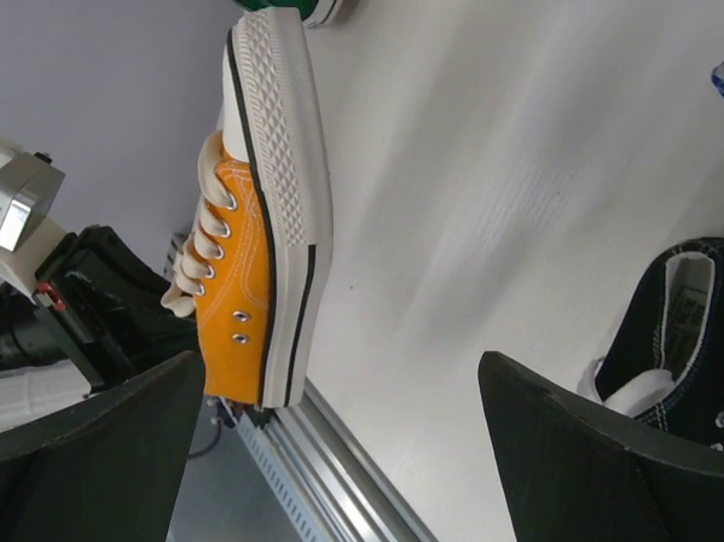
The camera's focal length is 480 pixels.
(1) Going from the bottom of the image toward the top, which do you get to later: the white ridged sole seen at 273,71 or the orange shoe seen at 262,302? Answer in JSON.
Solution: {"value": "the white ridged sole"}
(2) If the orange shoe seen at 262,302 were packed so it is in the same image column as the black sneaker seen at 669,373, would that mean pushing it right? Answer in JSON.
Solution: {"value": "yes"}
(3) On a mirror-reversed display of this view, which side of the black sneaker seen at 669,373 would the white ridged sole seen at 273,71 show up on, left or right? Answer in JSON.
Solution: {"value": "right"}
